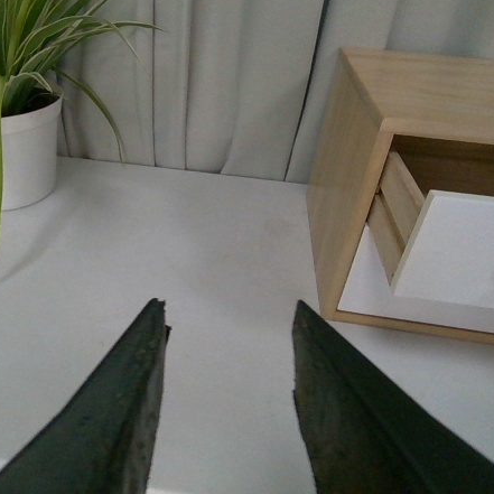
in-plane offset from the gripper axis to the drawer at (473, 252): 17.3 cm to the right, 8.3 cm down
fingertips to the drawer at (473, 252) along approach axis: 15.4 cm
